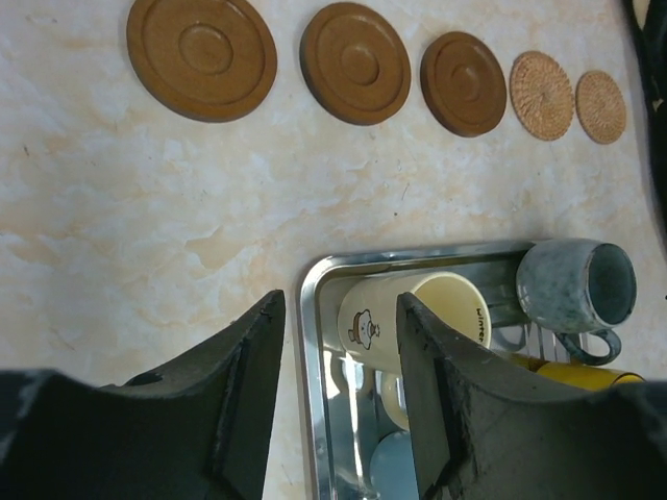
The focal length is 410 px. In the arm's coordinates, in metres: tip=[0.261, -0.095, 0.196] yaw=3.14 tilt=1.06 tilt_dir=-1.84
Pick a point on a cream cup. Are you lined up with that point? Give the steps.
Cream cup: at (454, 304)
Going straight down, the gripper lands at: (245, 304)
Offset right in the image ≈ 0.145 m
Offset up in the image ≈ -0.001 m
Image right, in the arm's axes = (cos(yaw), sin(yaw)) = (cos(3.14), sin(3.14)) = (-1.000, 0.002)
Image up, in the arm's axes = (-sin(yaw), cos(yaw)) = (-0.002, -1.000)
Move = offset right × image right + offset up × image up = 0.145 × (-1.000, 0.002) + (-0.001) × (-0.002, -1.000) = (-0.145, 0.001) m
Target = tip + move = (0.261, -0.095) + (-0.145, 0.001) = (0.116, -0.094) m
Length of the move = √((-0.145)² + 0.001²) = 0.145 m
Lined up (within 0.02 m)? 0.145 ≥ 0.02, so no
